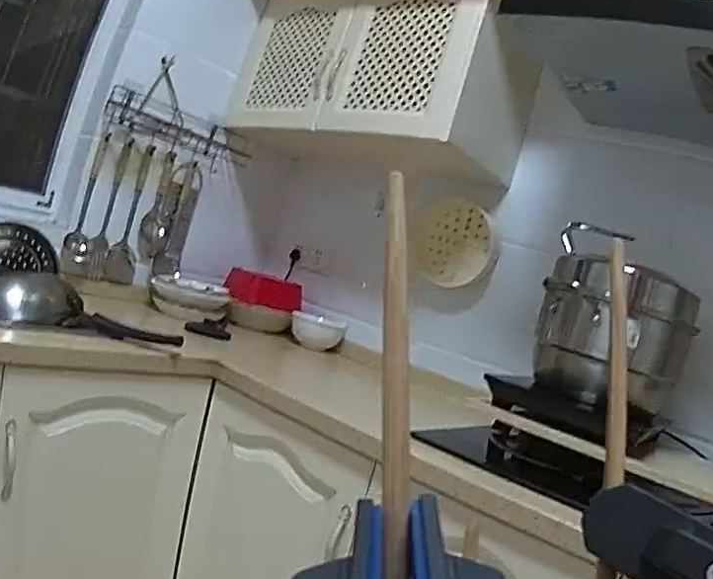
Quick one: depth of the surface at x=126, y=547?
1.064 meters
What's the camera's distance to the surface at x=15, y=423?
0.847 meters
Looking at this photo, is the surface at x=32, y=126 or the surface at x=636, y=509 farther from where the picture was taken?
the surface at x=32, y=126
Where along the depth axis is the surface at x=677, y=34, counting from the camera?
0.803 meters
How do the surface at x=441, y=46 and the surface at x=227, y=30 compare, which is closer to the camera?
the surface at x=441, y=46
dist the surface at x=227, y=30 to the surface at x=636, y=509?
1.770 meters
